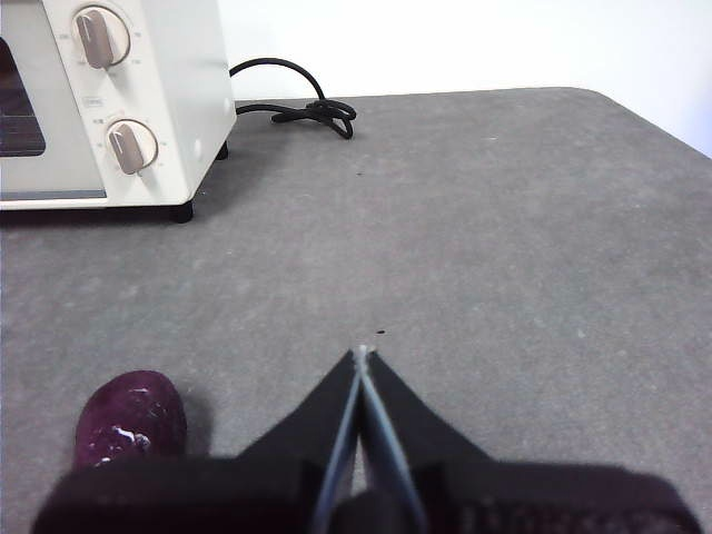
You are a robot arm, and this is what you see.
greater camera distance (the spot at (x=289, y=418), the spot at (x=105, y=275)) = The spot at (x=105, y=275).
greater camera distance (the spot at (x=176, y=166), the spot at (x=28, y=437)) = The spot at (x=176, y=166).
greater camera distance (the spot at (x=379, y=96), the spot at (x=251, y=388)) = The spot at (x=379, y=96).
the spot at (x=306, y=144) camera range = 59.2 centimetres.
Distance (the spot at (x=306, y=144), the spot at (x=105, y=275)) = 29.5 centimetres.
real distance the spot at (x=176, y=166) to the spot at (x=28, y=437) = 21.4 centimetres.
